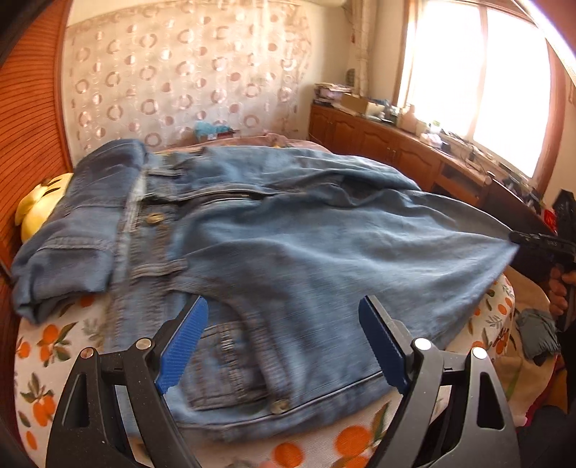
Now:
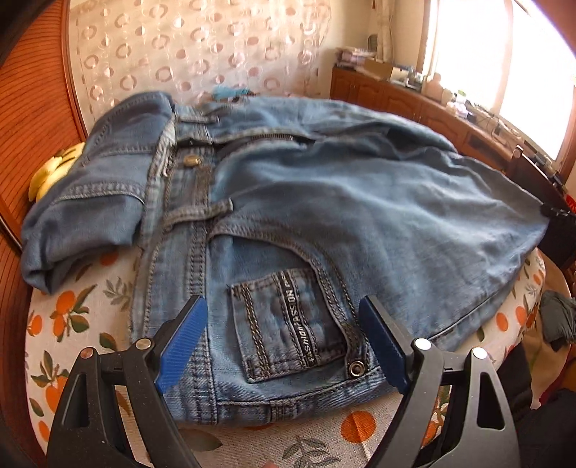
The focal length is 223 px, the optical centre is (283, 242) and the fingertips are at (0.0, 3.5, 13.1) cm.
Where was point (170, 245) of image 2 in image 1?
[134, 296]
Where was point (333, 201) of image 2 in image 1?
[271, 261]
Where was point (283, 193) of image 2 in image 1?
[228, 254]
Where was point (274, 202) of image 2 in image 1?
[220, 262]
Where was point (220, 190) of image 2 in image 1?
[177, 248]
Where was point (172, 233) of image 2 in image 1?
[136, 285]
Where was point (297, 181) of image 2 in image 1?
[242, 241]
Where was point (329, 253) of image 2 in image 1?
[262, 309]
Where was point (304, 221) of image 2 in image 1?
[243, 280]
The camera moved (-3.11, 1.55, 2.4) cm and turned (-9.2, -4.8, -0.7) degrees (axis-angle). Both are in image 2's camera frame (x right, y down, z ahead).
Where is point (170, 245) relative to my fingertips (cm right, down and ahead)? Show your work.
Match in image 1: (134, 296)
Lens distortion: too large to triangulate
Depth by eye ≈ 14.1 cm
Right of the camera ≈ -7.8 cm
Down from the camera ≈ 0.2 cm
Offset = (right, down, depth) - fingertips = (-7.8, 0.2, 14.1) - (0.0, 3.5, 13.1) = (-7.8, -3.3, 1.0) cm
Is that point where the fingertips would close? no
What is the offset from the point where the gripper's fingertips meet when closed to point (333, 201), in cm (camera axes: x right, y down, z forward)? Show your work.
Match in image 1: (271, 261)
Lens distortion: small
Corrected for the turn = (271, 261) rotated by (9.2, 4.8, 0.7) degrees = (290, 225)
Disparity in x = 290 - 333 = -43 px
Pixels from centre = 290 - 283 = 7 px
Depth = (focal length * move right - pixels from centre * move ahead) / disparity = (223 * (-3.11) - 7 * 2.4) / (-43) = (-693.53 - 16.8) / (-43) = -710.33 / (-43) = 16.5 cm
Right of the camera ≈ 3.9 cm
Down from the camera ≈ -3.2 cm
Offset = (right, down, depth) - fingertips = (3.9, -3.2, 16.5) - (0.0, 3.5, 13.1) = (3.9, -6.7, 3.4) cm
Is that point where the fingertips would close? no
